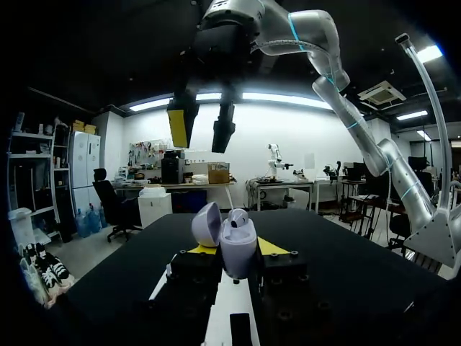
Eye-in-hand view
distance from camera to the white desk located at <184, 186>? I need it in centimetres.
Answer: about 247.6 centimeters
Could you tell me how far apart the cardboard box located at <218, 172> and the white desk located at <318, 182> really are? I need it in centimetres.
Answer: about 185.1 centimeters
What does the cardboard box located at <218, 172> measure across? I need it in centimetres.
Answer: about 33.3 centimeters
